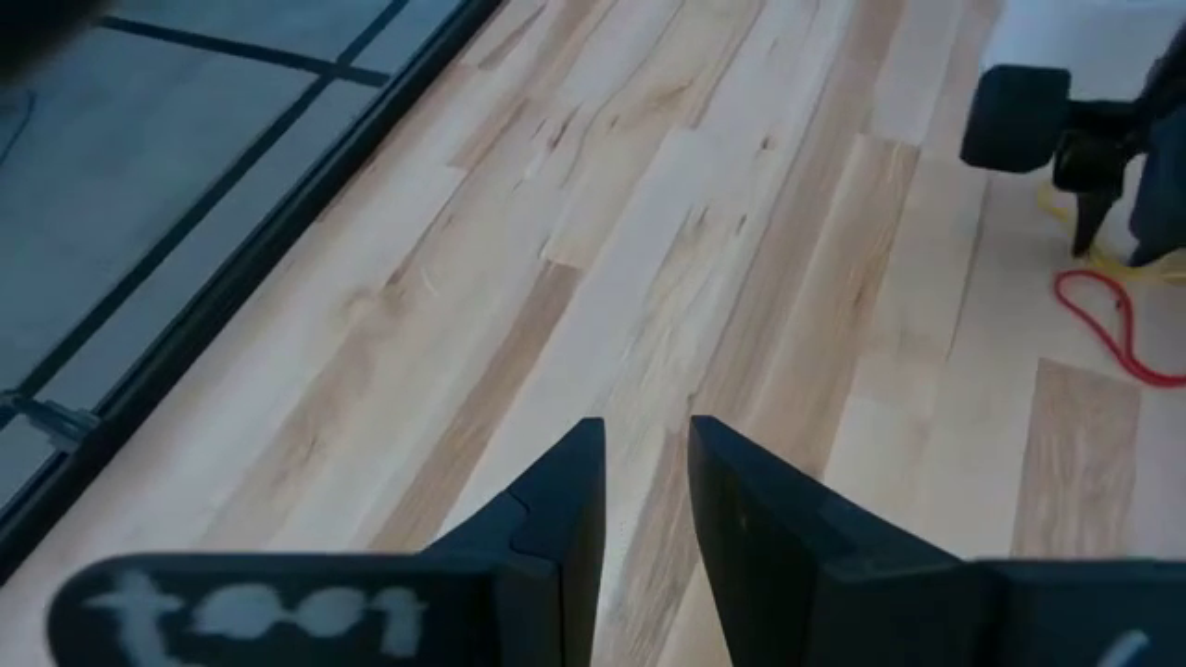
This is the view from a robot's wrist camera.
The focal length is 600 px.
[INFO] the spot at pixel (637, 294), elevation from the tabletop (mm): 0
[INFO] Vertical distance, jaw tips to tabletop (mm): 211
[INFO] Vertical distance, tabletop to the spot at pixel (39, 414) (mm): 32
